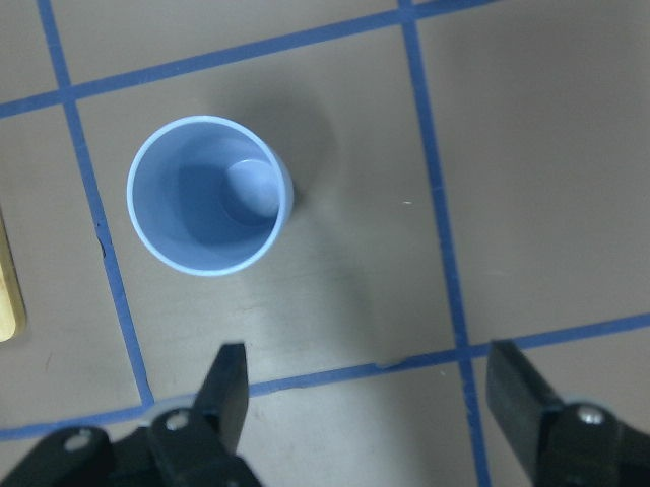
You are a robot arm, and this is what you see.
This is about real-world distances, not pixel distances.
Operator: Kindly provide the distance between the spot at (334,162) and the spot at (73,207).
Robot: roughly 7 inches
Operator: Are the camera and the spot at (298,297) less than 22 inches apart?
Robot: yes
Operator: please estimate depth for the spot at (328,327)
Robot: roughly 13 inches
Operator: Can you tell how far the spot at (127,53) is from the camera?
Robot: roughly 12 inches
